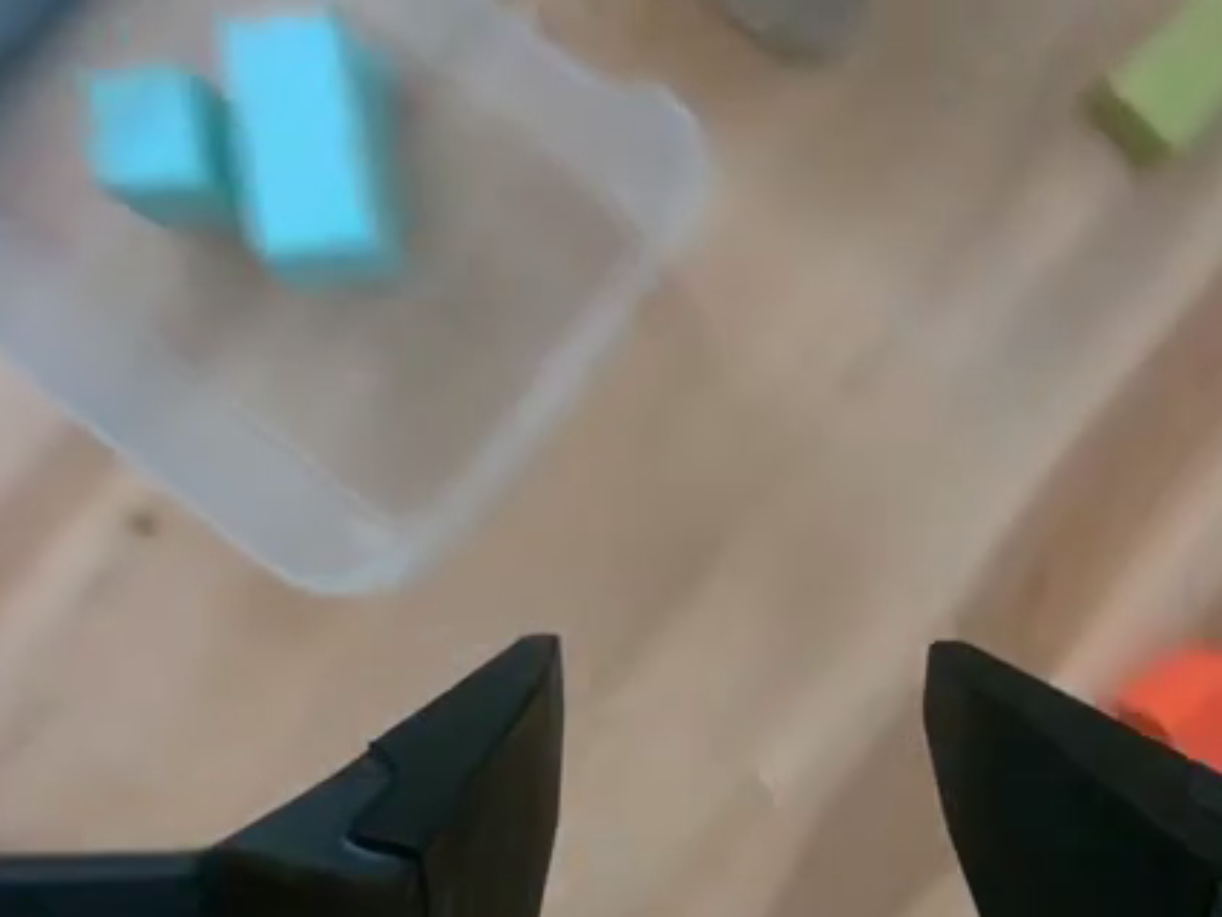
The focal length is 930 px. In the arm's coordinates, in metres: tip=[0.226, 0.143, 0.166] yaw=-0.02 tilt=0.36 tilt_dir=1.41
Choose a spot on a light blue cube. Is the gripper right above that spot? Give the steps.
Light blue cube: at (159, 159)
Spot straight below the gripper: (693, 594)
Error right in the picture ≈ -0.140 m
Error up in the picture ≈ 0.116 m
Picture right, in the arm's axes = (cos(yaw), sin(yaw)) = (cos(-0.02), sin(-0.02)) = (1.000, -0.020)
Picture up, in the arm's axes = (-sin(yaw), cos(yaw)) = (0.020, 1.000)
Move = error right × picture right + error up × picture up = -0.140 × (1.000, -0.020) + 0.116 × (0.020, 1.000) = (-0.138, 0.119) m
New position = tip + move = (0.226, 0.143) + (-0.138, 0.119) = (0.088, 0.262) m
Length of the move = √((-0.138)² + 0.119²) = 0.182 m
Lined up (within 0.02 m)? 0.182 ≥ 0.02, so no
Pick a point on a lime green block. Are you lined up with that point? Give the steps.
Lime green block: at (1183, 76)
Spot straight below the gripper: (693, 594)
Error right in the picture ≈ 0.150 m
Error up in the picture ≈ 0.157 m
Picture right, in the arm's axes = (cos(yaw), sin(yaw)) = (cos(-0.02), sin(-0.02)) = (1.000, -0.020)
Picture up, in the arm's axes = (-sin(yaw), cos(yaw)) = (0.020, 1.000)
Move = error right × picture right + error up × picture up = 0.150 × (1.000, -0.020) + 0.157 × (0.020, 1.000) = (0.153, 0.154) m
New position = tip + move = (0.226, 0.143) + (0.153, 0.154) = (0.379, 0.297) m
Length of the move = √(0.153² + 0.154²) = 0.217 m
Lined up (within 0.02 m)? 0.217 ≥ 0.02, so no
